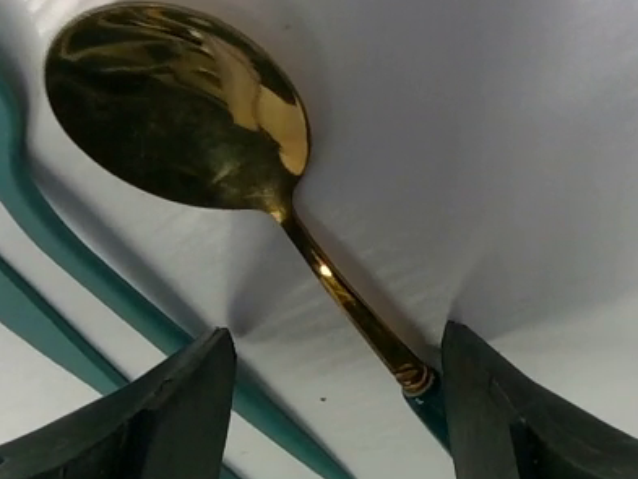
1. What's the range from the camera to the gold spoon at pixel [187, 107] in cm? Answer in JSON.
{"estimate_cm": 11.4}
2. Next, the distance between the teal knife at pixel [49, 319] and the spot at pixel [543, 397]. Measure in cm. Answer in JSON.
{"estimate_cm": 11.7}
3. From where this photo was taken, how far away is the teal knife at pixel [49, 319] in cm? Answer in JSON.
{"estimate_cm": 15.8}
